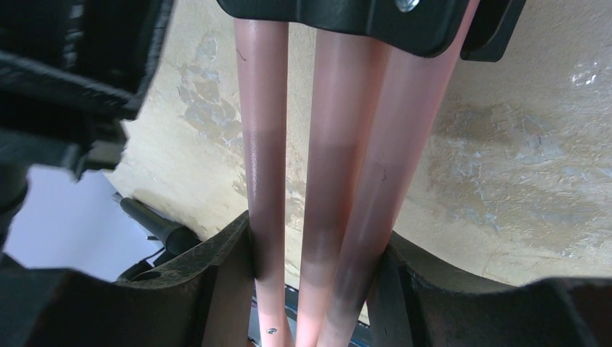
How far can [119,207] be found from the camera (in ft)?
2.56

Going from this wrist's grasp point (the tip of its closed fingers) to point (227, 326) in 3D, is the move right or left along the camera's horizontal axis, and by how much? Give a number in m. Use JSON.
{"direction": "left", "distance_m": 0.021}

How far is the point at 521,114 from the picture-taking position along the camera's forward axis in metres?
0.13

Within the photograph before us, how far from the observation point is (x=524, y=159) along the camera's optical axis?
137mm

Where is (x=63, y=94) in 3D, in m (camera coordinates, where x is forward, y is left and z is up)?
(0.093, 0.075, 0.025)

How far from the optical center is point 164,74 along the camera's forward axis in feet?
0.86

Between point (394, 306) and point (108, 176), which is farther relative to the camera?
point (108, 176)

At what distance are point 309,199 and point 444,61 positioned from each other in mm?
56

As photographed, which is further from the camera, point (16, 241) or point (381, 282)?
point (16, 241)

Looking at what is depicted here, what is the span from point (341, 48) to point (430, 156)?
111 millimetres

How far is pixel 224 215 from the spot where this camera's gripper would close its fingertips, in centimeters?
28.0

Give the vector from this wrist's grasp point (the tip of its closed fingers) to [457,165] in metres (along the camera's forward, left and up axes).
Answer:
(0.010, -0.076, 0.033)

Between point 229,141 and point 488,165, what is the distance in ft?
0.66

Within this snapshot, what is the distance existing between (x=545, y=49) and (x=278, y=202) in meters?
0.11

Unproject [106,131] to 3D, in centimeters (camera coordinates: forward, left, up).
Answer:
(9.7, 6.4, 1.5)

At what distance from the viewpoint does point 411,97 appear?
0.07 metres

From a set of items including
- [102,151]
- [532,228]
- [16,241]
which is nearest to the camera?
[102,151]

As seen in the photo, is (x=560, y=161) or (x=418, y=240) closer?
(x=560, y=161)

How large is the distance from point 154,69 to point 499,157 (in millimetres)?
148

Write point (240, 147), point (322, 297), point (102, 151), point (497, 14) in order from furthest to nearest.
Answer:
point (240, 147) → point (322, 297) → point (102, 151) → point (497, 14)

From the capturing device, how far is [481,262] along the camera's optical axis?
0.19 metres

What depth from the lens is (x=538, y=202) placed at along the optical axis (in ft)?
0.48

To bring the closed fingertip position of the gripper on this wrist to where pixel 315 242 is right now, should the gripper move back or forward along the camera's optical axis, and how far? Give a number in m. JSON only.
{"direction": "back", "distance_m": 0.040}

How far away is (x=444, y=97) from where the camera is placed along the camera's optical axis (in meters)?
0.14

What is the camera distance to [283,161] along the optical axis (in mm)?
96

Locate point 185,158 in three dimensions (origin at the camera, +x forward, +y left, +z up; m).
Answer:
(0.357, 0.145, 0.022)
